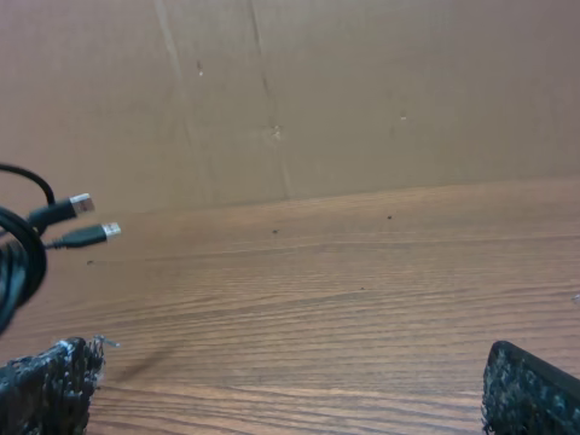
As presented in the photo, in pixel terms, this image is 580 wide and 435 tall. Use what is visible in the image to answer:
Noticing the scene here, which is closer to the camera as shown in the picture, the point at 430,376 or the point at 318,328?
the point at 430,376

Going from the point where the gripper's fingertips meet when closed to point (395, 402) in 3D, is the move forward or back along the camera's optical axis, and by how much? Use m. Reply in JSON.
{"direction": "forward", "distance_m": 0.188}

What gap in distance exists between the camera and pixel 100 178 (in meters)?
0.72

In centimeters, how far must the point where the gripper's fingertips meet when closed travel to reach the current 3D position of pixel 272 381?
25.0

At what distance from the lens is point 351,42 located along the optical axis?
53.7cm

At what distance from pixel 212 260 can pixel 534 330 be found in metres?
0.37

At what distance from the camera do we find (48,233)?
0.73 meters

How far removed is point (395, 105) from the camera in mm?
561

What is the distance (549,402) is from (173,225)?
62.9 cm

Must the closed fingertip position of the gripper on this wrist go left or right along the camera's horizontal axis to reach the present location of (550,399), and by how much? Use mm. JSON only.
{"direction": "right", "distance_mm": 47}

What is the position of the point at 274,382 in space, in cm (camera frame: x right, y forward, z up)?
(-1.2, 32.2, -13.5)

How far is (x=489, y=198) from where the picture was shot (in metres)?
0.53

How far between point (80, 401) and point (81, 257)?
58.6 cm

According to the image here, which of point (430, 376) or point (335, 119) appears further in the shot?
point (335, 119)

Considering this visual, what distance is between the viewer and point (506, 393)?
3.42 inches

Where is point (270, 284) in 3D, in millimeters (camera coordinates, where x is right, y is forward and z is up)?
(-22, 448, -76)

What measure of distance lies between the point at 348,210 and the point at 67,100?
50.7cm

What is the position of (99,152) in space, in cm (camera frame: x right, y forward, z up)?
(-33.6, 69.8, 11.5)

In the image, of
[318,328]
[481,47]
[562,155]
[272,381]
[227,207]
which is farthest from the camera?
[227,207]

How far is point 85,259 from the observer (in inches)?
23.61

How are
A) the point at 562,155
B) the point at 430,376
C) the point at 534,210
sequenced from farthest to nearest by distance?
1. the point at 562,155
2. the point at 534,210
3. the point at 430,376

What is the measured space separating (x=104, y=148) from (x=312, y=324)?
0.52 metres

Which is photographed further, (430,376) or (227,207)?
(227,207)

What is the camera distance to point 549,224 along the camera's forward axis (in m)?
0.45

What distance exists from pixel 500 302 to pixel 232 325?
253mm

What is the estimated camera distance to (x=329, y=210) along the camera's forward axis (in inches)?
23.07

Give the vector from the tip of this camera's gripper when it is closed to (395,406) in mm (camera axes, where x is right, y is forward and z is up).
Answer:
(75, 185, -101)
